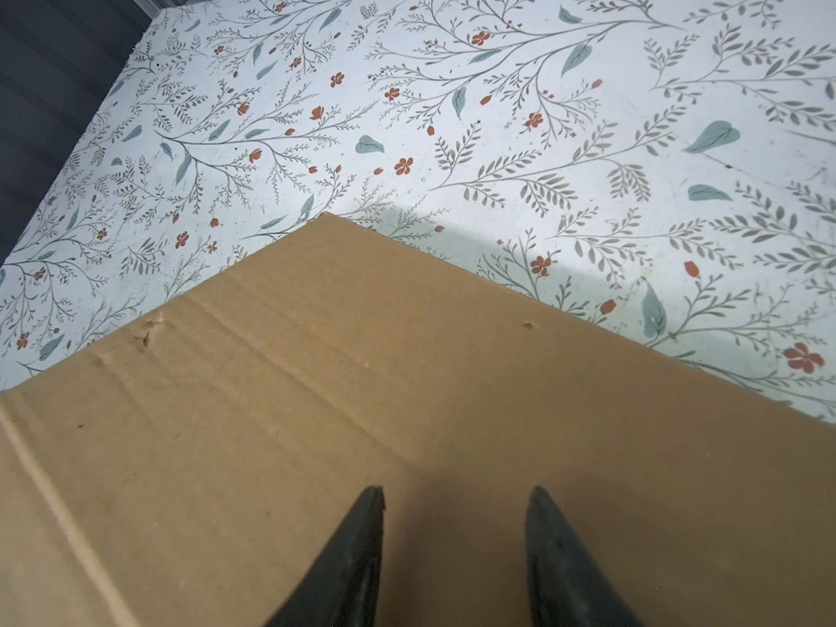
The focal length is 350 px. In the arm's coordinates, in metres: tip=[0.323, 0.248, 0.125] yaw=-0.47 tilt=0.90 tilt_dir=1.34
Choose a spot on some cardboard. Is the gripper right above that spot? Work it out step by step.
Cardboard: at (174, 466)
Where the gripper would land: (471, 497)
Offset right in the picture ≈ -0.102 m
Offset up in the picture ≈ 0.009 m
Picture right, in the arm's axes = (cos(yaw), sin(yaw)) = (cos(-0.47), sin(-0.47)) = (0.892, -0.453)
Picture up, in the arm's axes = (-sin(yaw), cos(yaw)) = (0.453, 0.892)
Move = offset right × picture right + offset up × picture up = -0.102 × (0.892, -0.453) + 0.009 × (0.453, 0.892) = (-0.087, 0.054) m
New position = tip + move = (0.323, 0.248) + (-0.087, 0.054) = (0.236, 0.302) m
Length of the move = √((-0.087)² + 0.054²) = 0.102 m
Lined up (within 0.02 m)? 0.102 ≥ 0.02, so no
